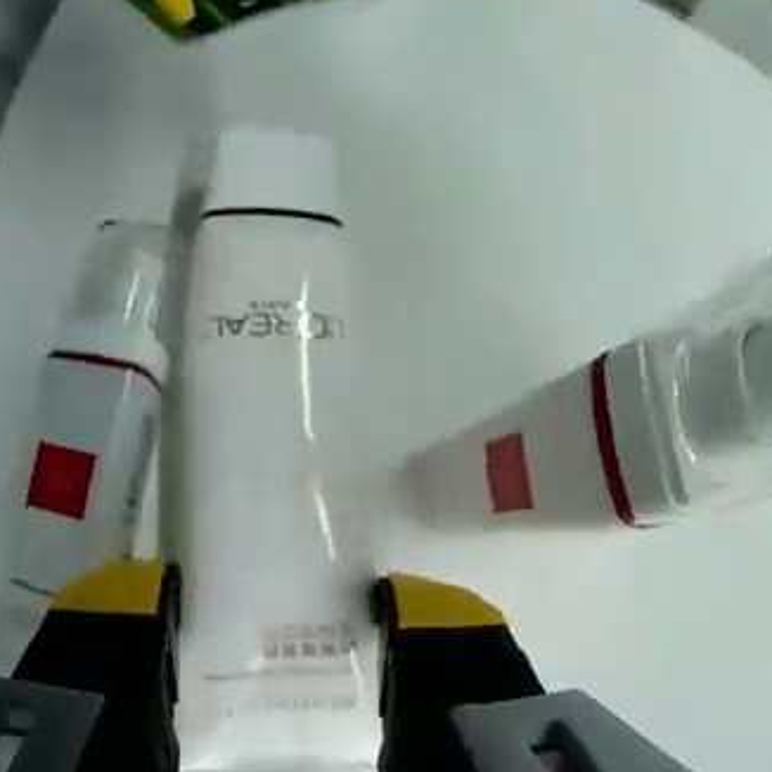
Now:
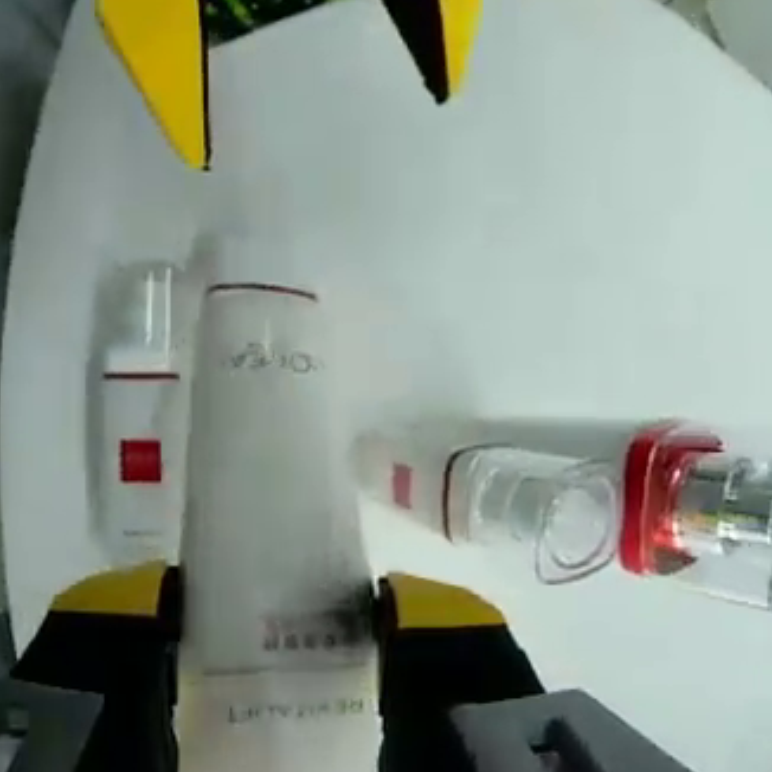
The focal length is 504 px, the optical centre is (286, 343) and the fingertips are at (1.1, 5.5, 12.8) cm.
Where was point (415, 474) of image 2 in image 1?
[531, 448]
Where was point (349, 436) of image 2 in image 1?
[395, 458]
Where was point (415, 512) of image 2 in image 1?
[541, 511]
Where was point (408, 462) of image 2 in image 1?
[514, 429]
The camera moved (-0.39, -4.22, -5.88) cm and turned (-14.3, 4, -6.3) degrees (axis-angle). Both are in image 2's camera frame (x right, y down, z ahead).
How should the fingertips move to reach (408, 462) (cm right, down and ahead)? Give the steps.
In image 1: (514, 429)
Lens distortion: significant, but it mostly cancels in the depth
Corrected for the turn = (514, 429) rotated by (14.3, -4, 6.3) degrees = (466, 323)
Parallax in y = 323 - 462 = -139 px
Pixels from centre = 323 - 343 = -20 px
Depth = (focal length · move down - pixels from centre · move ahead) / parallax = (504 · (-4.22) - (-20) · (-5.88)) / (-139) = (-2126.88 - 117.6) / (-139) = -2244.48 / (-139) = 16.1 cm
Right of the camera ≈ 4.1 cm
Down from the camera ≈ 4.0 cm
From the fingertips = (right, down, depth) - fingertips = (4.1, 4.0, 16.1) - (1.1, 5.5, 12.8) = (3.0, -1.5, 3.3) cm
Would the fingertips close on that exact spot? no
